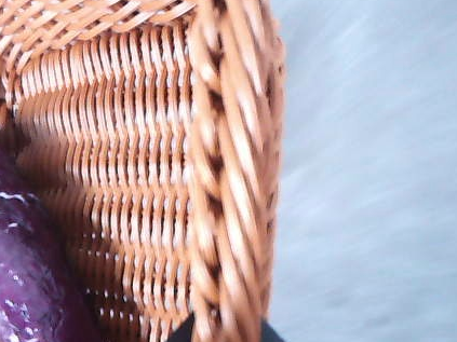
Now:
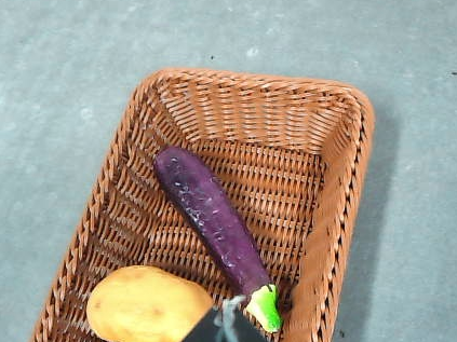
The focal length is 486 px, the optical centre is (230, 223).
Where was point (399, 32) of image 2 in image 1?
out of view
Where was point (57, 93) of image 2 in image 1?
[297, 6]
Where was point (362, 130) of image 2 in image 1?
out of view
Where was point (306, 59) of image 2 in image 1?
out of view
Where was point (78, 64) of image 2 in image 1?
out of view
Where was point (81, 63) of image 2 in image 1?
out of view
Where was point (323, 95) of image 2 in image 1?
out of view
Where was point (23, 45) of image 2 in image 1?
out of view
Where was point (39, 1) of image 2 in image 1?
out of view
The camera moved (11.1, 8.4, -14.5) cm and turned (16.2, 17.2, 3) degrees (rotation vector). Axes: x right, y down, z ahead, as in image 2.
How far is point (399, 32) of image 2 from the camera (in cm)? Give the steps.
In image 1: out of view, so can't triangulate
Depth ≈ 45.3 cm
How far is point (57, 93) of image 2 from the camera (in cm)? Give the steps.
In image 1: (297, 6)
Lens distortion: small
With the camera's turn undone = (297, 6) rotated by (-16.2, -17.2, -3) degrees = (142, 157)
Shift in x = 142 − 57 = 85 px
Pixels from centre = 142 − 230 = -88 px
Depth = (focal length × move right − pixels from centre × move ahead) ÷ shift = (486 × 11.1 − (-88) × (-14.5)) ÷ 85 = (5394.6 − 1276) ÷ 85 = 4118.6 ÷ 85 = 48.5 cm
